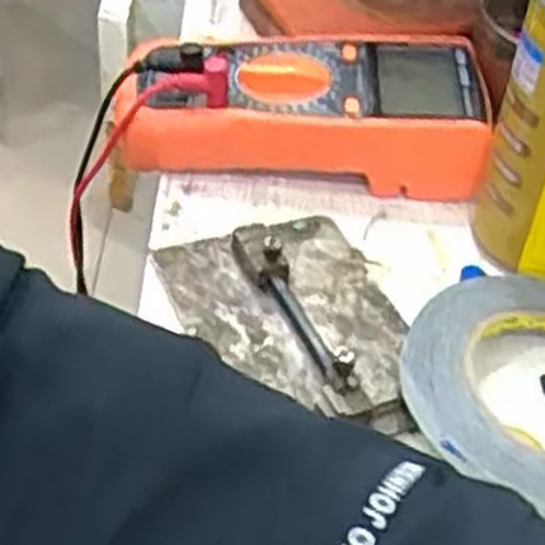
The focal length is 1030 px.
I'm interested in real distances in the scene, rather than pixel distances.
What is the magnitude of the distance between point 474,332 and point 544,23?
0.400 feet

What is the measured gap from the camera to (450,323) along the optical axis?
1.326ft

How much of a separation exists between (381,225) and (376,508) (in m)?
0.245

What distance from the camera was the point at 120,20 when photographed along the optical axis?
0.666 m

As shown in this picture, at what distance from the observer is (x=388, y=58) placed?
20.90 inches

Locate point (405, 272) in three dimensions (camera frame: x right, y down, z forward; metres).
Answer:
(0.061, 0.000, 0.472)

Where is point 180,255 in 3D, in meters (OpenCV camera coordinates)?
(-0.041, -0.008, 0.463)

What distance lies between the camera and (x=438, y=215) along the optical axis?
20.04 inches

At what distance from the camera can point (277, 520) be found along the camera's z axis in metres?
0.260

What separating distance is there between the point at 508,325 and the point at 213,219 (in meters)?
0.149

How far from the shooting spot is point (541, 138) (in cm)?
42.7

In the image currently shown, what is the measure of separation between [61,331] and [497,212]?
23.7 centimetres

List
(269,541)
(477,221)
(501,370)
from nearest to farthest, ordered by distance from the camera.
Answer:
1. (269,541)
2. (501,370)
3. (477,221)

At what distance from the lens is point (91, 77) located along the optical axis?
1.991 metres

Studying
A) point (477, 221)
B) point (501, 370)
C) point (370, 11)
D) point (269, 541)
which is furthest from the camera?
point (370, 11)

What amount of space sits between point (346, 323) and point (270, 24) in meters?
0.226

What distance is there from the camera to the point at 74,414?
0.278 m

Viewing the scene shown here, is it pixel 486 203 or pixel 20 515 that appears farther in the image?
pixel 486 203

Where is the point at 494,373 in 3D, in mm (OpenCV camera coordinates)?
(93, 42, 433)

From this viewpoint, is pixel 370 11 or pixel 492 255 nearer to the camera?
pixel 492 255

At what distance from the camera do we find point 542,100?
412 millimetres

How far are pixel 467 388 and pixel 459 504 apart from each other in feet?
0.417

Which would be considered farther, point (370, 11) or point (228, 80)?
point (370, 11)
